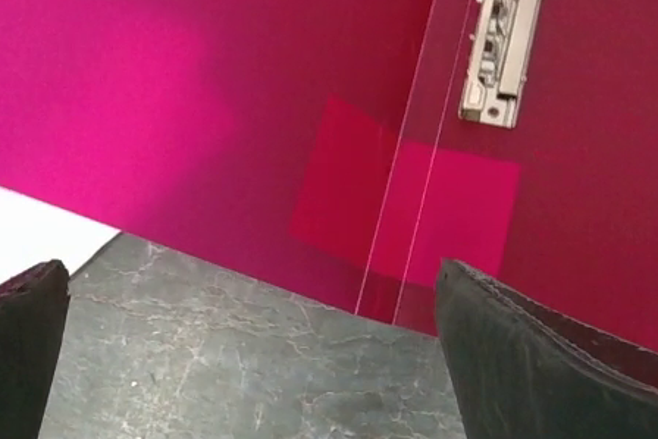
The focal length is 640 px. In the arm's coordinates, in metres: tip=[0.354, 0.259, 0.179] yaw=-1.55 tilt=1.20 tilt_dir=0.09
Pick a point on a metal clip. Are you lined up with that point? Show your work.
Metal clip: at (505, 37)
Spot straight below the gripper: (314, 340)
Error right in the picture ≈ 0.104 m
Error up in the picture ≈ 0.152 m
Picture right, in the arm's axes = (cos(yaw), sin(yaw)) = (cos(-1.55), sin(-1.55)) = (0.021, -1.000)
Picture up, in the arm's axes = (-sin(yaw), cos(yaw)) = (1.000, 0.021)
Move = error right · picture right + error up · picture up = 0.104 · (0.021, -1.000) + 0.152 · (1.000, 0.021) = (0.154, -0.101) m
New position = tip + move = (0.354, 0.259) + (0.154, -0.101) = (0.508, 0.158) m
Distance to move = √(0.154² + (-0.101)²) = 0.184 m
Lined up (within 0.02 m)? 0.184 ≥ 0.02, so no
